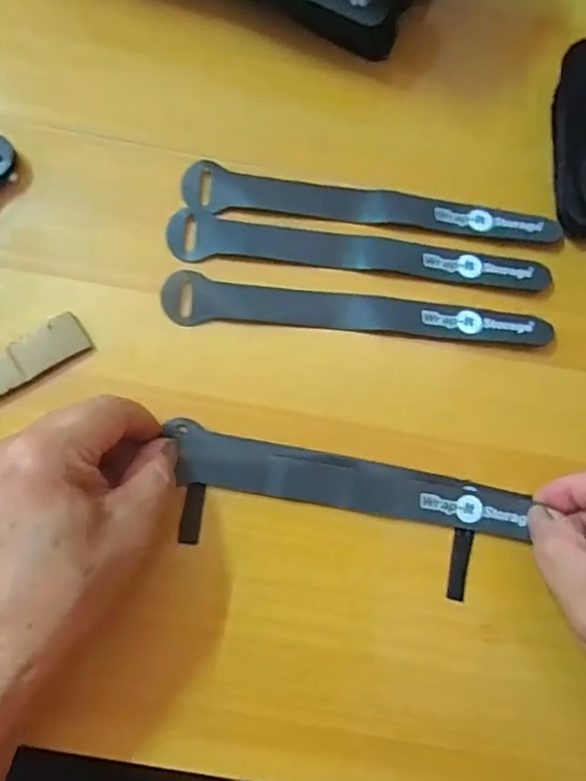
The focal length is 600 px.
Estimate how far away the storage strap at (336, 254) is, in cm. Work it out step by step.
Endpoints: (165, 234), (547, 268)
Real span ≈ 19.8 cm
Span in pixels = √((547 − 165)² + (268 − 234)²) = 384 px
Depth = focal length × real span / span in pixels = 600 × 19.8 / 384 = 30.9 cm
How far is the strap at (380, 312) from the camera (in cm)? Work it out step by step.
Endpoints: (160, 297), (552, 325)
Real span ≈ 20.0 cm
Span in pixels = √((552 − 160)² + (325 − 297)²) = 393 px
Depth = focal length × real span / span in pixels = 600 × 20.0 / 393 = 30.5 cm
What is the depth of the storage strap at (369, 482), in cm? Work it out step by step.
Endpoints: (178, 451), (527, 529)
Real span ≈ 17.5 cm
Span in pixels = √((527 − 178)² + (529 − 451)²) = 358 px
Depth = focal length × real span / span in pixels = 600 × 17.5 / 358 = 29.3 cm
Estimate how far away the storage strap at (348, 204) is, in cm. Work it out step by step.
Endpoints: (180, 182), (554, 244)
Real span ≈ 19.8 cm
Span in pixels = √((554 − 180)² + (244 − 182)²) = 379 px
Depth = focal length × real span / span in pixels = 600 × 19.8 / 379 = 31.3 cm
